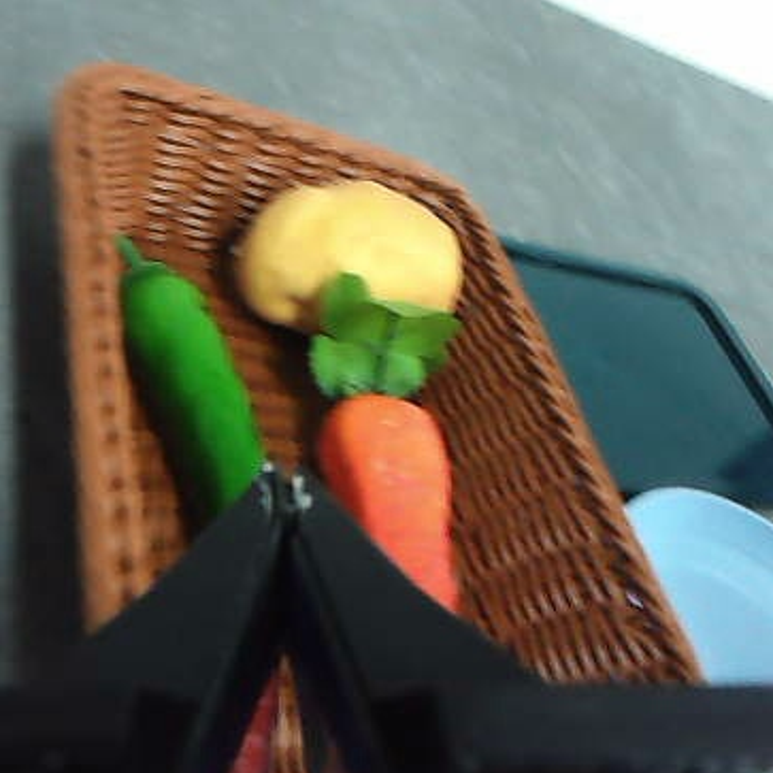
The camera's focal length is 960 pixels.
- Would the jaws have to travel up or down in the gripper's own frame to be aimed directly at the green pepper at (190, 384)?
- down
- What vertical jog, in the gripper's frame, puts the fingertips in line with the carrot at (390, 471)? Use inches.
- down 3.4in
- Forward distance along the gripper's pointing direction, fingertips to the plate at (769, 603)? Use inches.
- roughly 9.9in
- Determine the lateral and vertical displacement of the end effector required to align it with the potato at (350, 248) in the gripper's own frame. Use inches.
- right 0.9in and down 1.1in
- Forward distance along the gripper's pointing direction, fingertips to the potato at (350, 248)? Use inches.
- roughly 8.4in
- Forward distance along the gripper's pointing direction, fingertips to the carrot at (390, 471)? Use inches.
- roughly 6.1in
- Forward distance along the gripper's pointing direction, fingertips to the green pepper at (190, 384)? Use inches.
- roughly 6.2in
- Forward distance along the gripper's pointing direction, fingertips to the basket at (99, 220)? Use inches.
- roughly 6.5in
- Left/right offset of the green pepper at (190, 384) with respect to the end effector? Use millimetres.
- left 29mm
